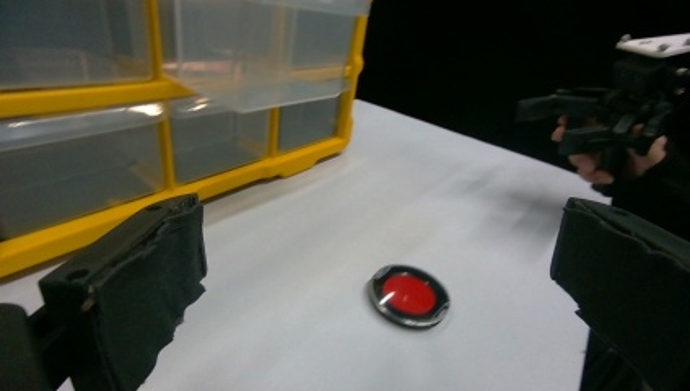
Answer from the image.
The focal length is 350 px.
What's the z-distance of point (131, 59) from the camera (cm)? It's 24.8 cm away.
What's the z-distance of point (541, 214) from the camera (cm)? It's 43.3 cm away.
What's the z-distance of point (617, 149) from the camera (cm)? It's 37.0 cm away.
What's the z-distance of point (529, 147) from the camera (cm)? It's 71.4 cm away.
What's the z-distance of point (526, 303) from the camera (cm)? It's 29.1 cm away.
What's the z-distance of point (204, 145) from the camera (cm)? It's 32.7 cm away.
